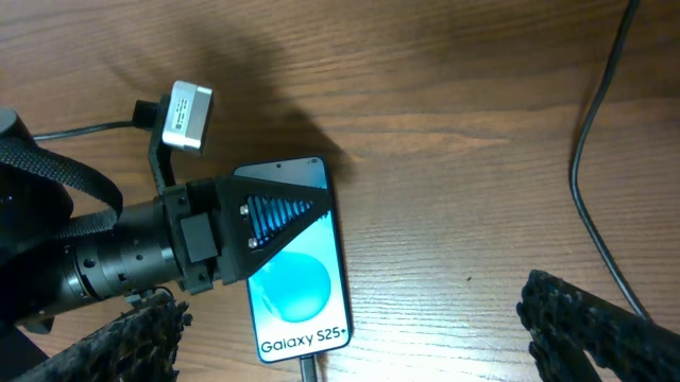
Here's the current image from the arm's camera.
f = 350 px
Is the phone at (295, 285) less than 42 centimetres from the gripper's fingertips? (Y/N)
Y

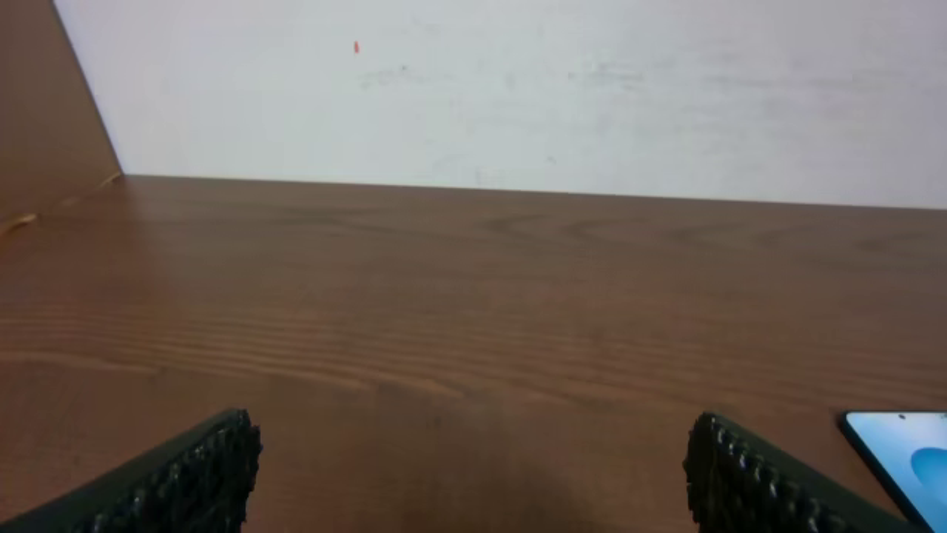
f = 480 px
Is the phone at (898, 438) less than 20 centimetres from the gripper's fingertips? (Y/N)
N

